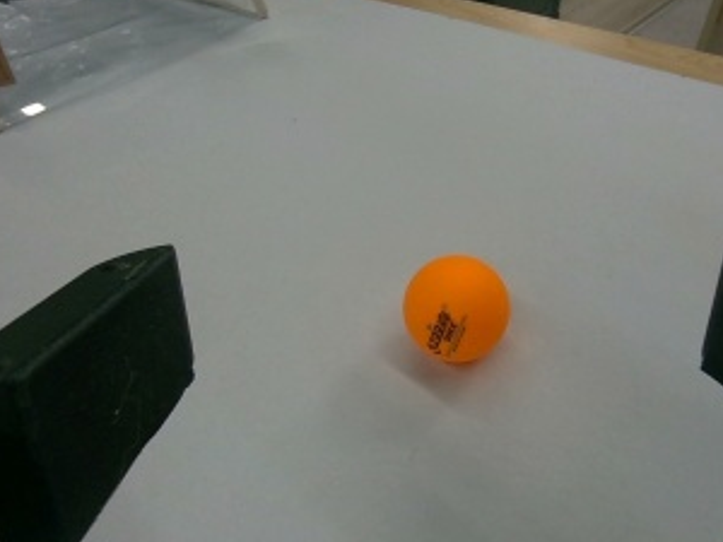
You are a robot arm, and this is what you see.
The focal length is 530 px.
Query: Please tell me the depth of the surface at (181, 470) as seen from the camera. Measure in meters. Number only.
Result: 0.183
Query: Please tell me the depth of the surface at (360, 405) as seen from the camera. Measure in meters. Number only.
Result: 0.193
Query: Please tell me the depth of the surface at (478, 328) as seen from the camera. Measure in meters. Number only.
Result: 0.177
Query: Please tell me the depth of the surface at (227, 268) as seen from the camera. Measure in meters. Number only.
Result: 0.252
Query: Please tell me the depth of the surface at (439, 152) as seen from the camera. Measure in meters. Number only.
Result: 0.305
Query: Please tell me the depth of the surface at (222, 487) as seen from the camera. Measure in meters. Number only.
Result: 0.177
